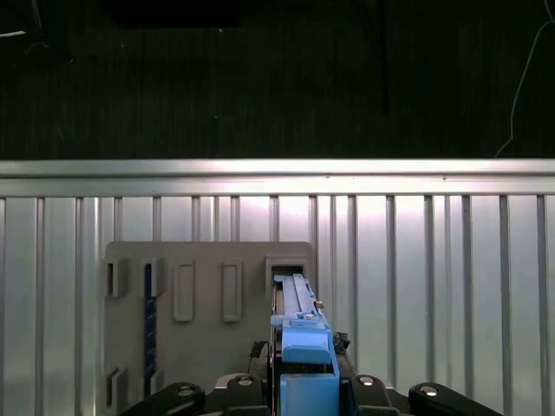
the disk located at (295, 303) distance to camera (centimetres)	18.7
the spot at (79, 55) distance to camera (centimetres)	114.6
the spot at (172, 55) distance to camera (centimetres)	115.2
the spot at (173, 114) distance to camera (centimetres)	115.2
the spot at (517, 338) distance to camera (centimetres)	35.0
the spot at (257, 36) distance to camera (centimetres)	115.8
